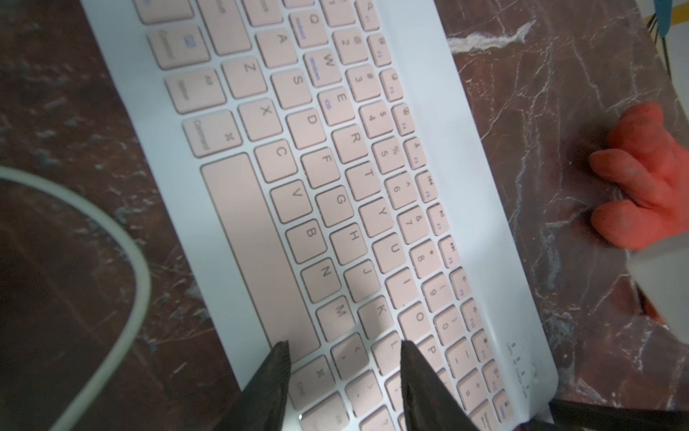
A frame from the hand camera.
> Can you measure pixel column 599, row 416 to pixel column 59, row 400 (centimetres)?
22.8 cm
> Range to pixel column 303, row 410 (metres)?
0.100 m
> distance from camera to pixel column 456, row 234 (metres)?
0.126 m
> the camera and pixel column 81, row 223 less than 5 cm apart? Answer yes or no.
no
